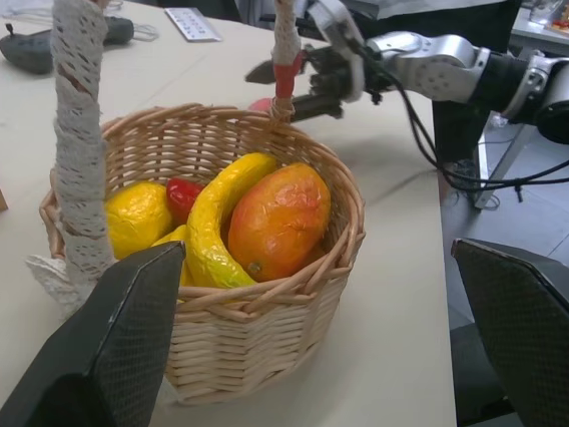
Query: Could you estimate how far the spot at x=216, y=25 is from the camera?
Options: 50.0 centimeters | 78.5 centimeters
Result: 78.5 centimeters
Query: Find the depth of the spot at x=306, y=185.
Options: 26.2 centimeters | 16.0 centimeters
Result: 26.2 centimeters
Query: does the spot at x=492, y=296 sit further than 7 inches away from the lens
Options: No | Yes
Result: No
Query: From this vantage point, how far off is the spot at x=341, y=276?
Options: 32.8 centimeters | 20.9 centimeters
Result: 20.9 centimeters
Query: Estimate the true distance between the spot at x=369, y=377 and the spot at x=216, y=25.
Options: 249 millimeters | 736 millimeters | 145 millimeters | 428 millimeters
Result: 736 millimeters
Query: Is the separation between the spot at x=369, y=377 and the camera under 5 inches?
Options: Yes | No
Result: No
